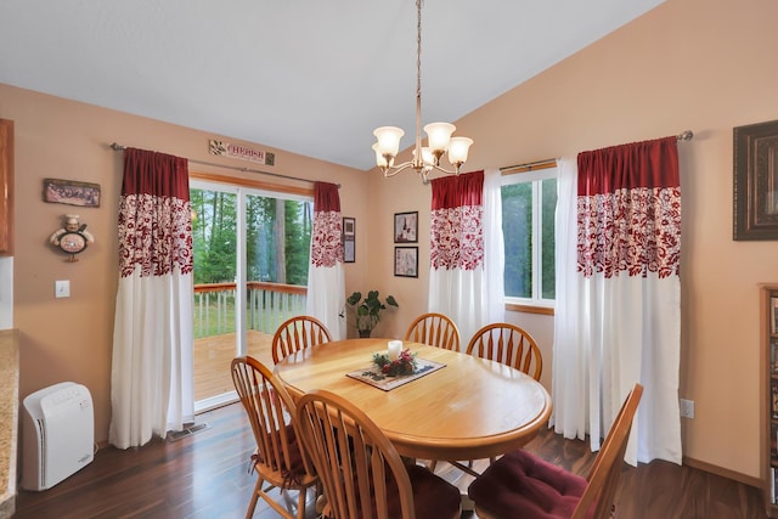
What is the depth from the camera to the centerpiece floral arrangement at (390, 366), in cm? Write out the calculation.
Edge pixels: (363, 374), (417, 367)
Actual size across the view ≈ 28.0 cm
Apparent size = √((417 − 363)² + (374 − 367)²) = 54 px
Focal length ≈ 360 px
Depth = focal length × actual size / apparent size = 360 × 28.0 / 54 = 186.7 cm
